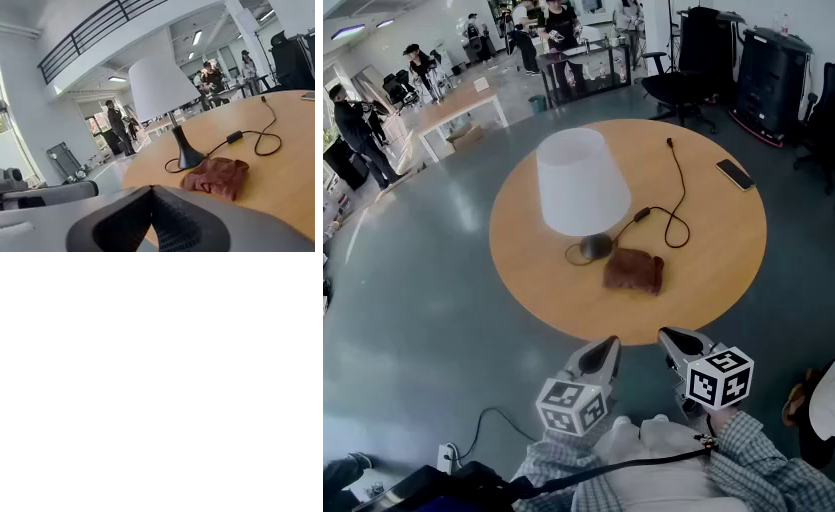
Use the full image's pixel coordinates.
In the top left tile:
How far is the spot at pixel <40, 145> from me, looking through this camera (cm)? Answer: It's 265.3 cm away.
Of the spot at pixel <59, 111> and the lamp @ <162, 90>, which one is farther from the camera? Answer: The spot at pixel <59, 111> is the more distant one.
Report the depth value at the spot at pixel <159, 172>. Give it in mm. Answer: The depth is 476 mm.
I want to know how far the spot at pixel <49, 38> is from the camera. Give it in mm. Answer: I'd estimate 2811 mm.
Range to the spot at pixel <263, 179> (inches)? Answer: Depth: 9.1 in.
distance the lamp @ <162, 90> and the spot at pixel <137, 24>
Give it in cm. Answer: Around 290.2 cm.
